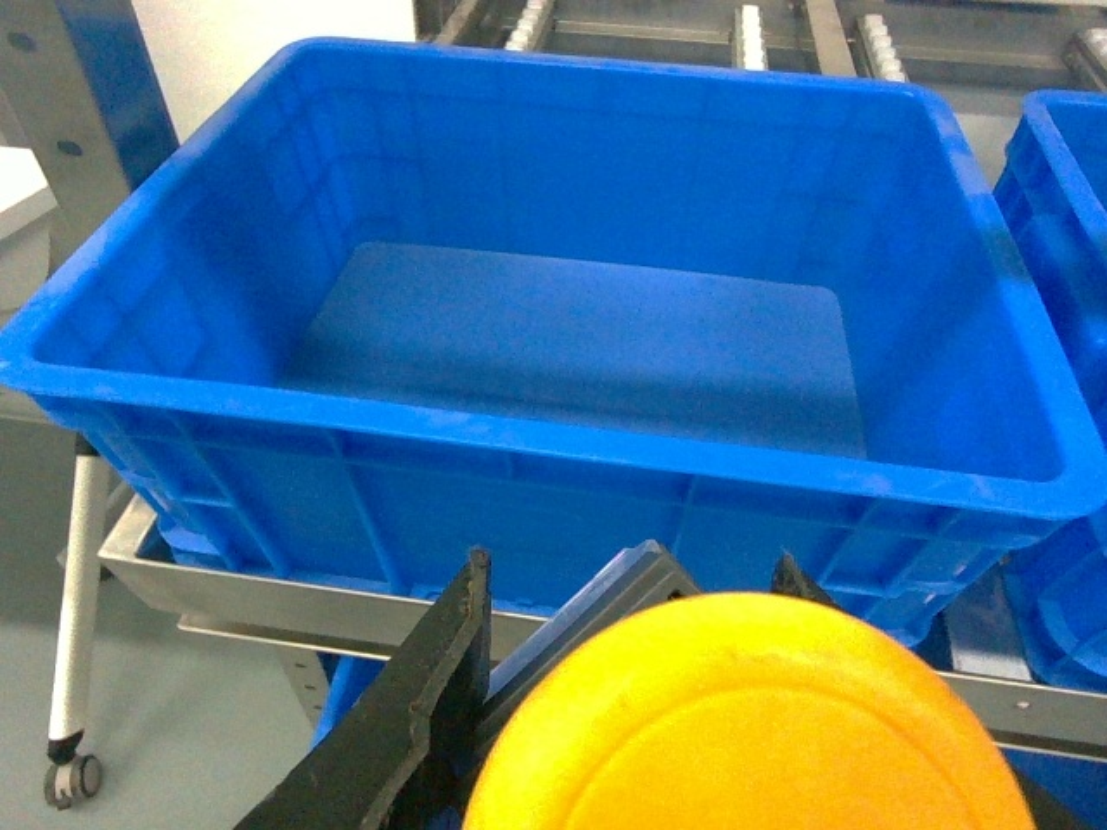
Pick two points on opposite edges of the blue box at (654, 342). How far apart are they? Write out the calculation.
True size: about 42.6 cm
Edge pixels: (38, 293), (1071, 376)
Size in the image = sqrt((1071 - 38)^2 + (376 - 293)^2) = 1036 px
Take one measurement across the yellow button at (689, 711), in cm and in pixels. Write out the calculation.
True size: about 4.4 cm
Edge pixels: (518, 711), (969, 711)
Size in the image = 969 - 518 = 451 px
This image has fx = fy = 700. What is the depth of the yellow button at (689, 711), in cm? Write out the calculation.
Depth = focal length * true size / size in the image = 700 * 4.4 / 451 = 6.8 cm
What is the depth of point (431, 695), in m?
0.07
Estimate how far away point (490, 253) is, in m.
0.56
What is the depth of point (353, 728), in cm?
6.7
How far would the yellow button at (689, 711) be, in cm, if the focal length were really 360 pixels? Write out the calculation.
Depth = focal length * true size / size in the image = 360 * 4.4 / 451 = 3.5 cm
